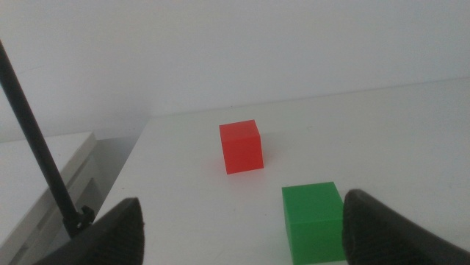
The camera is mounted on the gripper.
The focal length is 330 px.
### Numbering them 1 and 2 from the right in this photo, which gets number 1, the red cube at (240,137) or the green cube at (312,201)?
The green cube.

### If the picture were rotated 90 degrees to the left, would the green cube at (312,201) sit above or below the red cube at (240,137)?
Above.

